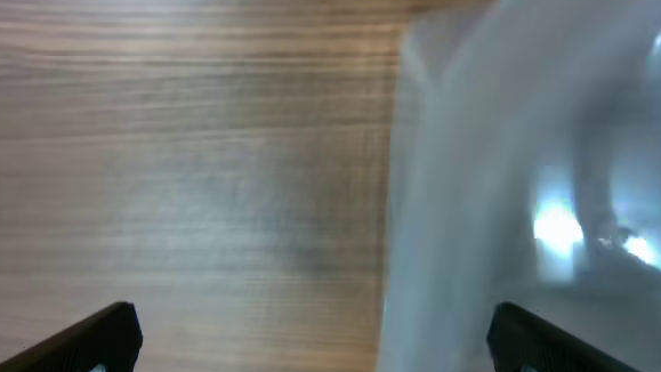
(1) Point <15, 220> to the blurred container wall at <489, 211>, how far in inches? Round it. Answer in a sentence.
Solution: In the real scene, point <15, 220> and the blurred container wall at <489, 211> are separated by 8 inches, point to point.
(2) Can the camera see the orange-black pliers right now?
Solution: nope
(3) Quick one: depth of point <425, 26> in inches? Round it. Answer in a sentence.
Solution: The camera is separated from point <425, 26> by 4 inches.
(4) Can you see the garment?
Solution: nope
